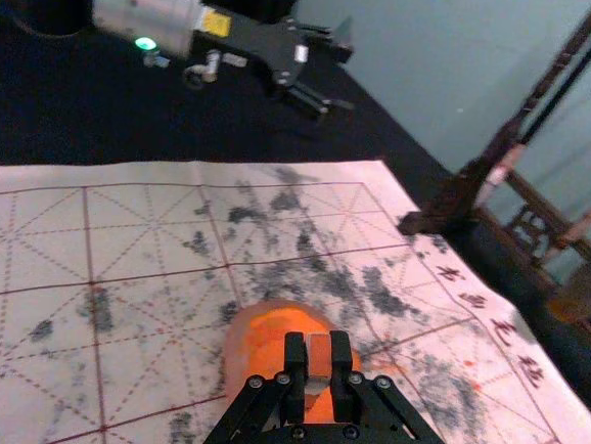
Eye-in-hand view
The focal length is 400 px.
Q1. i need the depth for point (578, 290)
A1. 0.289 m or so.

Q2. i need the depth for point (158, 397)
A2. 0.238 m or so.

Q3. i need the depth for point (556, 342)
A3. 0.364 m or so.

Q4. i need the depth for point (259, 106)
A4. 0.537 m or so.

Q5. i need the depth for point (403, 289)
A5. 0.365 m or so.

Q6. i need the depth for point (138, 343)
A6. 0.257 m or so.

